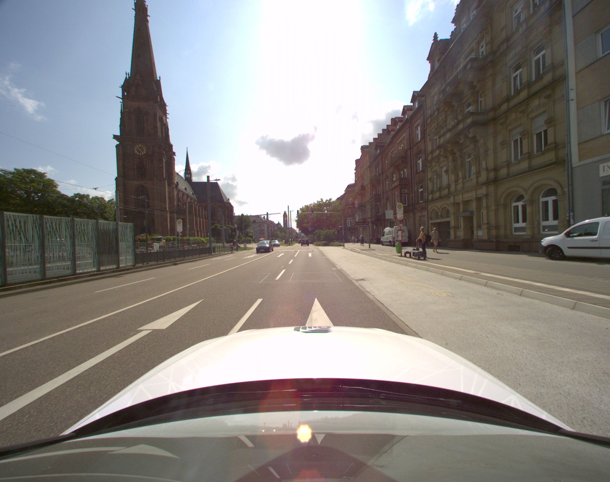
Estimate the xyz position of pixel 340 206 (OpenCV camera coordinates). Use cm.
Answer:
(1101, -1147, 7997)

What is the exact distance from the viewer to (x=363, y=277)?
28.9 ft

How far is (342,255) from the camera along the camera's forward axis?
19.5 m

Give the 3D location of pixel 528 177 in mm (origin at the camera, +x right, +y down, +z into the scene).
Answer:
(13208, -3685, 13771)

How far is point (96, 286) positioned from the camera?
9.08 meters

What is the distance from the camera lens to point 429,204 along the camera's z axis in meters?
24.9

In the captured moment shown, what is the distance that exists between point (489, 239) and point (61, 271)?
24588 millimetres

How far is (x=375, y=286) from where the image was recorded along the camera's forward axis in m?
7.05

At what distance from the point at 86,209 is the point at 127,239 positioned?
58.0m

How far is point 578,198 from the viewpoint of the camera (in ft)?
37.0

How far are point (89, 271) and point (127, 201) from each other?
233ft

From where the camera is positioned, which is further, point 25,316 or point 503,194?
point 503,194

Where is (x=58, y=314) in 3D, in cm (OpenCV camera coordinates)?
(-562, 166, 510)

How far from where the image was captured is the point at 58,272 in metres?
9.92

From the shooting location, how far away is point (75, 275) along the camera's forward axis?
34.9 ft

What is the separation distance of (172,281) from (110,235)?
22.1 ft

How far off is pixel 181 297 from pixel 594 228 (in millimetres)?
14524

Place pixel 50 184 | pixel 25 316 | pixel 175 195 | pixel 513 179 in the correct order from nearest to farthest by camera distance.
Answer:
1. pixel 25 316
2. pixel 513 179
3. pixel 50 184
4. pixel 175 195

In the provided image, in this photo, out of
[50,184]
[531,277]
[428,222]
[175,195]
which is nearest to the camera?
[531,277]

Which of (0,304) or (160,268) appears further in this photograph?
(160,268)

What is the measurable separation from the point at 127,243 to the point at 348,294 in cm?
1407

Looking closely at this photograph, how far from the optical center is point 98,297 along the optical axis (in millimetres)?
6859

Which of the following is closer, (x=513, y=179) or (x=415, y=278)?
(x=415, y=278)
